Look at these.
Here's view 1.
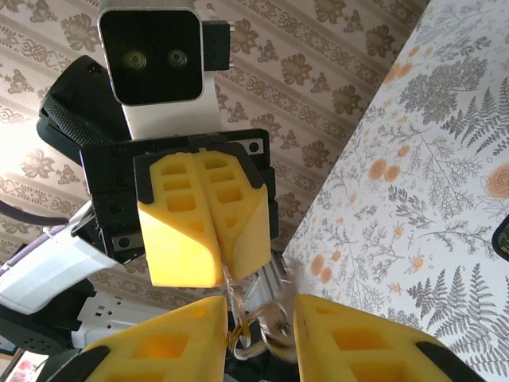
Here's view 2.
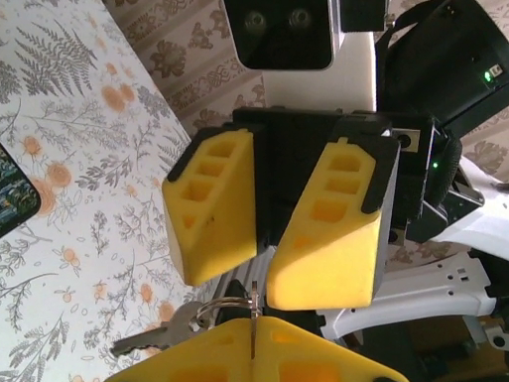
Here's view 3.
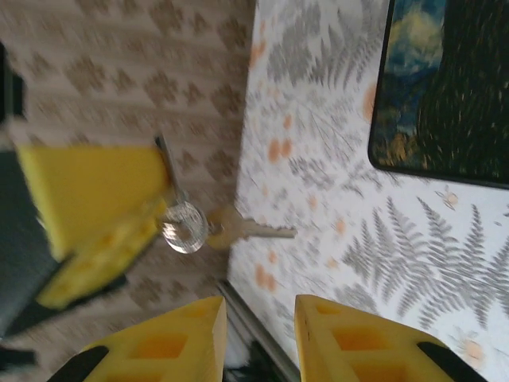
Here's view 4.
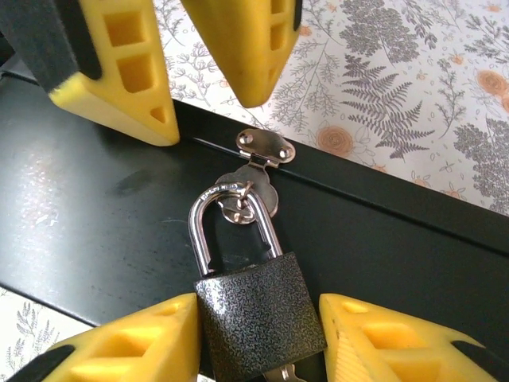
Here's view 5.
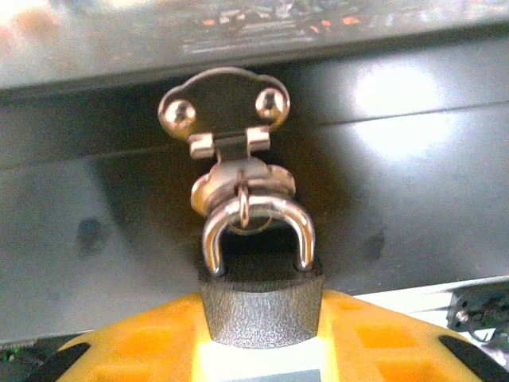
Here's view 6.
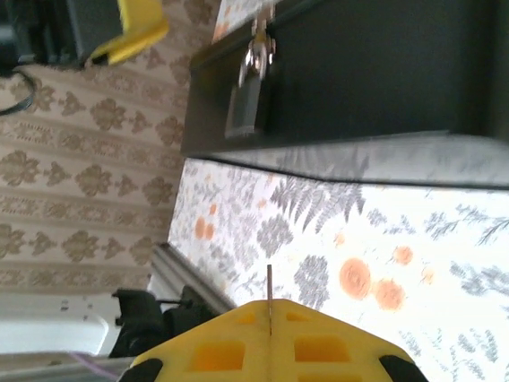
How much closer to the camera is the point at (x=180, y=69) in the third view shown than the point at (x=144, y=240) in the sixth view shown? 18.2 cm.
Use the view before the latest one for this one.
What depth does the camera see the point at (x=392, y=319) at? Approximately 7.1 cm.
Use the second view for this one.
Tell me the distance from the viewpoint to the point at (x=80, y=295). Approximately 36.7 cm.
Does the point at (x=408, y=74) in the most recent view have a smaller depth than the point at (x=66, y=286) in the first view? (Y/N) Y.
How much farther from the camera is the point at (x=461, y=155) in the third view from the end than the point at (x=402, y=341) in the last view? 5.6 cm.
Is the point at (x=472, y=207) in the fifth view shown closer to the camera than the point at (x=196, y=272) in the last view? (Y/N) Y.
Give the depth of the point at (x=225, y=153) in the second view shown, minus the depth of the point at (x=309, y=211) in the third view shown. -23.4 cm.
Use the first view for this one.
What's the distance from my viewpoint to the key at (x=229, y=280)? Approximately 10.0 cm.
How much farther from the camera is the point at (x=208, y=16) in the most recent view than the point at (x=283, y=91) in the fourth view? 44.4 cm.
